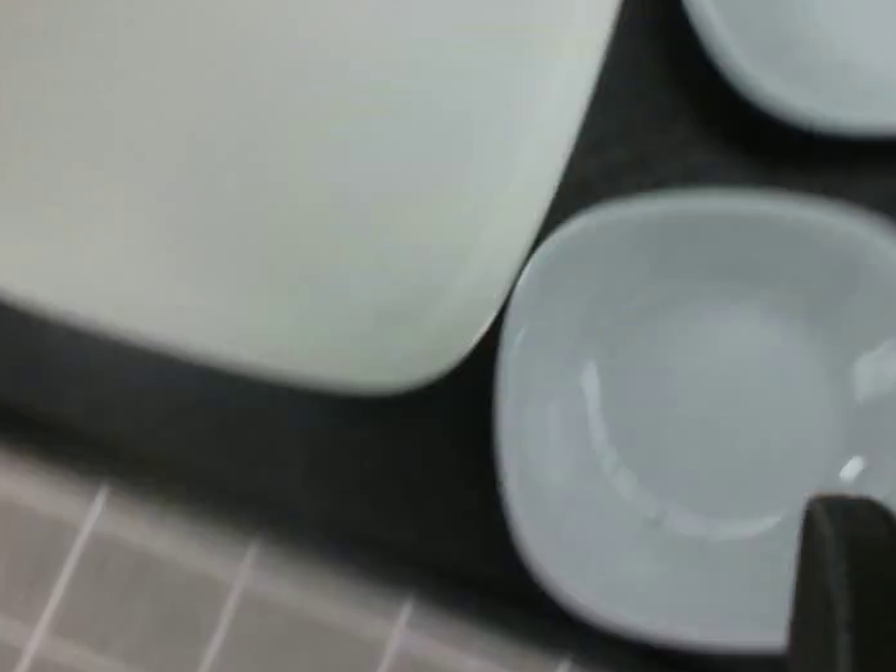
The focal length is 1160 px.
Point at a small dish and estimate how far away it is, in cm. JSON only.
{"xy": [735, 377], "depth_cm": 34.8}
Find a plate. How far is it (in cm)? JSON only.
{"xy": [177, 50], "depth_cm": 36.3}
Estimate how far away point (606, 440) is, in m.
0.34
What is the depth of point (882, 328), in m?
0.33
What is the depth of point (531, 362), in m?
0.34
